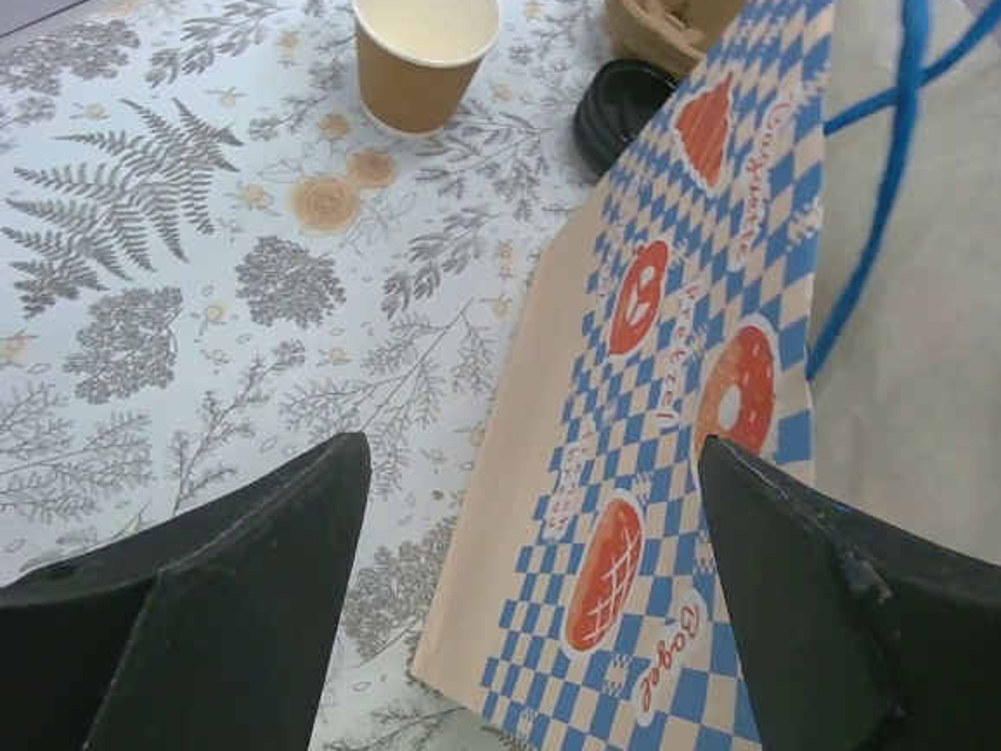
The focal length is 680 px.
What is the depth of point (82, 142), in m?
0.389
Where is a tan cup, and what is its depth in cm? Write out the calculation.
Position in the image: (425, 4)
Edge pixels: (357, 42), (492, 42)
Span in the image = 492 - 357 = 135 px
True span ≈ 7.8 cm
Distance = focal length × true span / span in the image = 680 × 7.8 / 135 = 39.3 cm
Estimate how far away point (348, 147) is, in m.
0.444
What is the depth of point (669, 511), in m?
0.200
